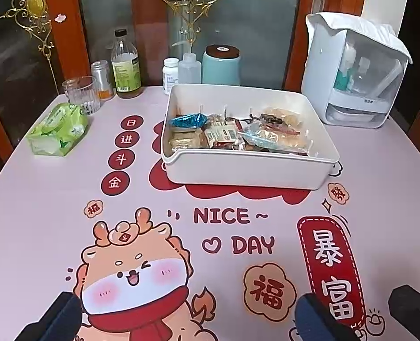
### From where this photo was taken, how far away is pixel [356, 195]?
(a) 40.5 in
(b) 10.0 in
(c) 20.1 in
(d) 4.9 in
(c)

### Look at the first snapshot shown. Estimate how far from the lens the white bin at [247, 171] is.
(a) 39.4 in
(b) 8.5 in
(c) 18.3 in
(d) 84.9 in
(c)

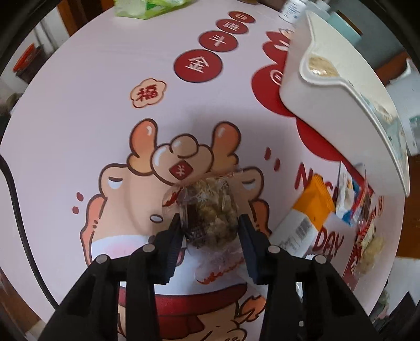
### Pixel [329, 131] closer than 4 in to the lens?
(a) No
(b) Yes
(a)

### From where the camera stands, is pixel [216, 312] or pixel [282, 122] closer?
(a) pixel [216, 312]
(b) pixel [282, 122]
(a)

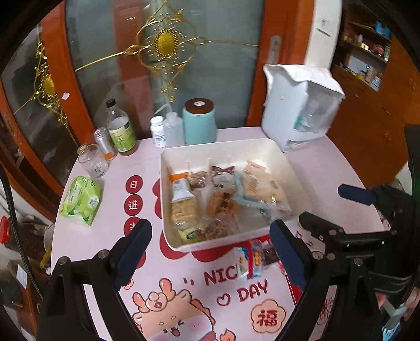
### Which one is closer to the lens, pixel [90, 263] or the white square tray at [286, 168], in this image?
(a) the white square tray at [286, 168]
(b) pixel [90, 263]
(b)

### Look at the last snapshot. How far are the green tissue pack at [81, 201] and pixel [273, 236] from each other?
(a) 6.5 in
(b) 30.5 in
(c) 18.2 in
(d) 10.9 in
(c)

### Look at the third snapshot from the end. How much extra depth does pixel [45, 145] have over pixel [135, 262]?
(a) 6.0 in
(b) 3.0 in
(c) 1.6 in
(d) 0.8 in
(a)

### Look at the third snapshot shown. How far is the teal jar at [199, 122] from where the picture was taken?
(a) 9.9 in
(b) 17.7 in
(b)

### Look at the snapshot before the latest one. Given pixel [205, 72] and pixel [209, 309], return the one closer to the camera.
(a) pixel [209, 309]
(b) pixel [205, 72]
(a)

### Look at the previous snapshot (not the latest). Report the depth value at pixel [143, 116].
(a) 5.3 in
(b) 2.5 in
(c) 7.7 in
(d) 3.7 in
(a)

